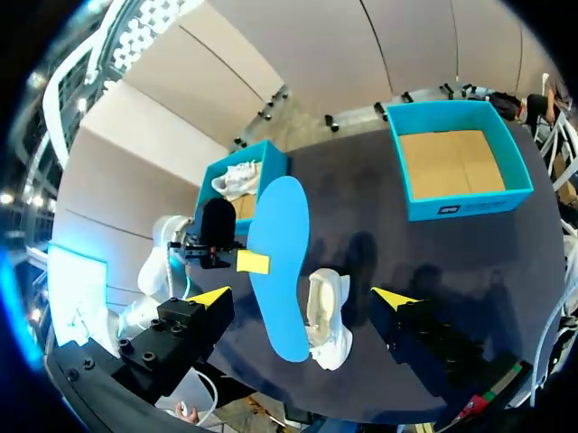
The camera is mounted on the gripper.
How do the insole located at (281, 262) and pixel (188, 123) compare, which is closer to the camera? The insole located at (281, 262), by the look of it.
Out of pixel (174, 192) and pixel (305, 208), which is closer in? Pixel (305, 208) is nearer the lens.
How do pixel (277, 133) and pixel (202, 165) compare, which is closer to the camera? Should be pixel (202, 165).
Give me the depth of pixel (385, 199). 50.9 centimeters or so.
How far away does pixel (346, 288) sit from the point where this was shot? 48.0 centimeters from the camera.
